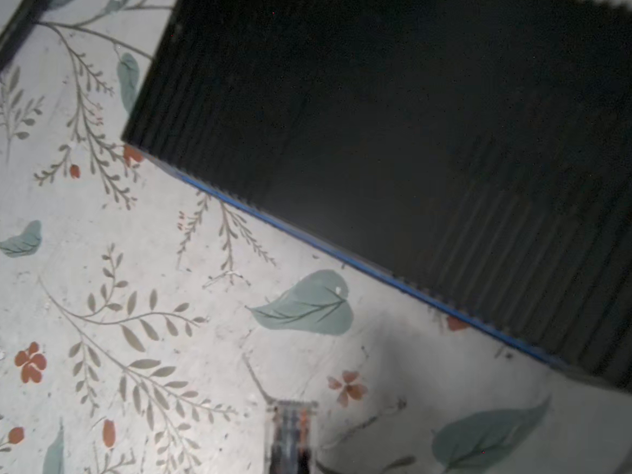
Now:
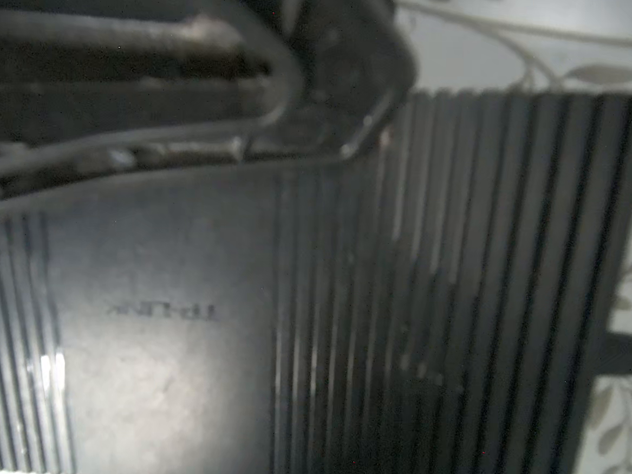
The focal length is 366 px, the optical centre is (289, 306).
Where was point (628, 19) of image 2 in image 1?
out of view
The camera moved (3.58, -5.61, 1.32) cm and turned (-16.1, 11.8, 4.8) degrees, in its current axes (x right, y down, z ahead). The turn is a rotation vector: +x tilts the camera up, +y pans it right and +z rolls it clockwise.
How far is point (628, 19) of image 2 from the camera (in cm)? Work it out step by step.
Match in image 1: out of view, so can't triangulate
Depth ≈ 6.7 cm
